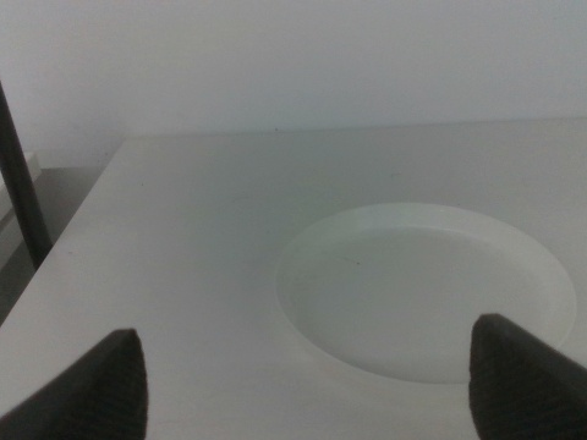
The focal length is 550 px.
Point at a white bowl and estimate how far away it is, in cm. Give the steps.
Position in the image: (426, 290)
Edges: (278, 293), (575, 293)
Size in the image = 575 − 278 = 297 px
Physical size ≈ 18.8 cm
Depth = focal length × physical size ÷ size in the image = 550 × 18.8 ÷ 297 = 34.8 cm
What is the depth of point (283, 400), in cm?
30.0
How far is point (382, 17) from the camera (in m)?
0.570
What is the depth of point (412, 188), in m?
0.510
